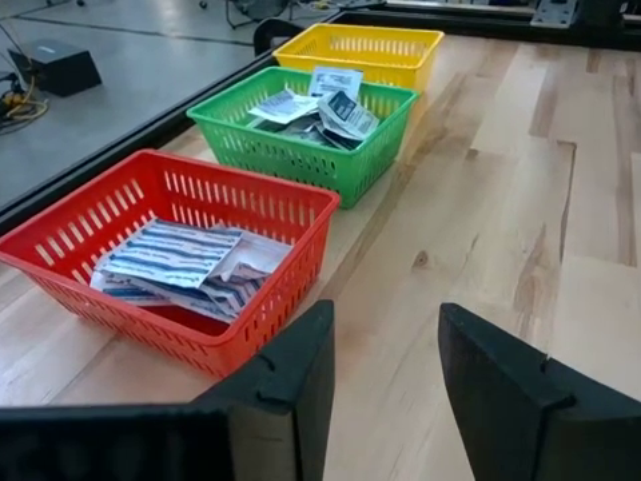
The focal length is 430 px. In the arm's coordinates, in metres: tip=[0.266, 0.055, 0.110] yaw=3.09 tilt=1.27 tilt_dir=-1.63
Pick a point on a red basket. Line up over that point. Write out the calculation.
Red basket: pixel (67, 234)
Going straight down, the gripper lands: below the picture
Offset right in the picture ≈ -0.177 m
Offset up in the picture ≈ 0.128 m
Picture right, in the arm's axes = (cos(yaw), sin(yaw)) = (cos(3.09), sin(3.09)) = (-0.999, 0.052)
Picture up, in the arm's axes = (-sin(yaw), cos(yaw)) = (-0.052, -0.999)
Move = offset right × picture right + offset up × picture up = -0.177 × (-0.999, 0.052) + 0.128 × (-0.052, -0.999) = (0.170, -0.137) m
Goal = tip + move = (0.266, 0.055) + (0.170, -0.137) = (0.436, -0.082) m
Distance to move = √(0.170² + (-0.137)²) = 0.218 m
Already lined up (within 0.02 m)? 0.218 ≥ 0.02, so no
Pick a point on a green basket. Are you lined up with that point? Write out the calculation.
Green basket: pixel (254, 140)
Going straight down, the gripper lands: below the picture
Offset right in the picture ≈ -0.082 m
Offset up in the picture ≈ 0.225 m
Picture right, in the arm's axes = (cos(yaw), sin(yaw)) = (cos(3.09), sin(3.09)) = (-0.999, 0.052)
Picture up, in the arm's axes = (-sin(yaw), cos(yaw)) = (-0.052, -0.999)
Move = offset right × picture right + offset up × picture up = -0.082 × (-0.999, 0.052) + 0.225 × (-0.052, -0.999) = (0.070, -0.229) m
Goal = tip + move = (0.266, 0.055) + (0.070, -0.229) = (0.336, -0.174) m
Distance to move = √(0.070² + (-0.229)²) = 0.239 m
Lined up (within 0.02 m)? 0.239 ≥ 0.02, so no
